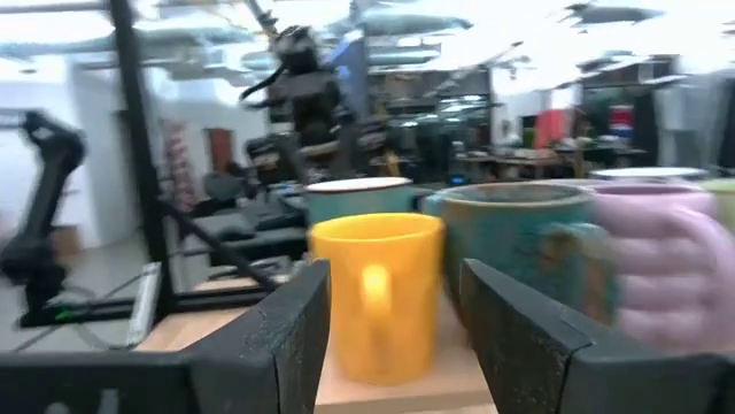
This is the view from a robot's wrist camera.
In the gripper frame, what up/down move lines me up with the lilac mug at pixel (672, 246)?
Down 4.7 centimetres
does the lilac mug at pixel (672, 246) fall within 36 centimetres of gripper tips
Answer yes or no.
Yes
